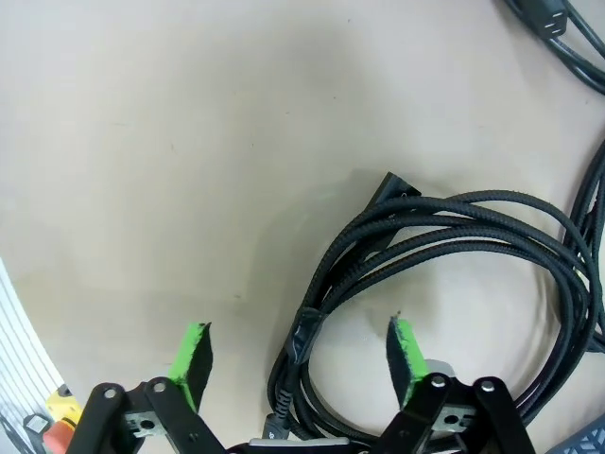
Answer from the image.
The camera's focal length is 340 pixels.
3D dist the point at column 280, row 367 to the point at column 64, row 392 = 37.5 centimeters
depth reading for the point at column 97, row 265 = 16.2 centimeters
the point at column 280, row 367 distance to camera = 15.7 centimeters
